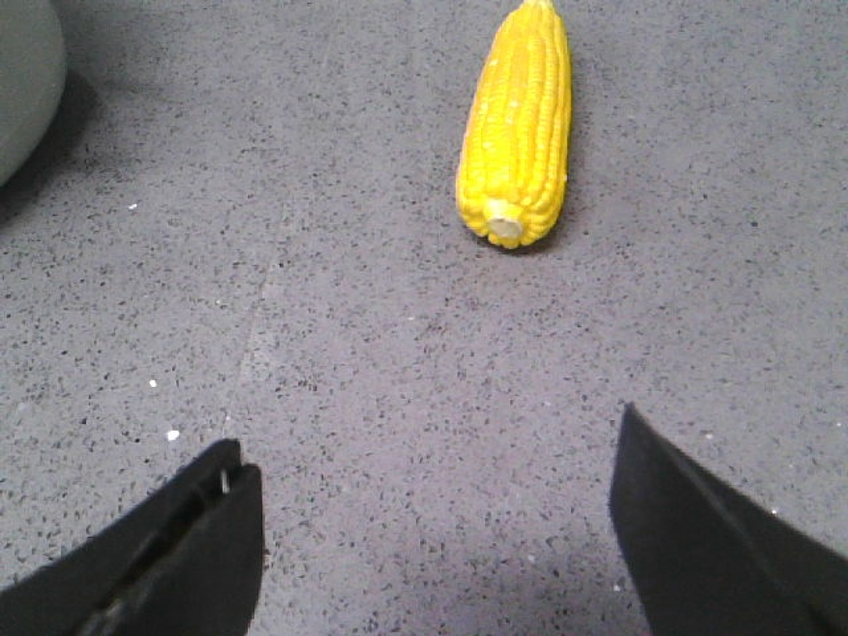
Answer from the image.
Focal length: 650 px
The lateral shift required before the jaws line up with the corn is 1.4 inches right.
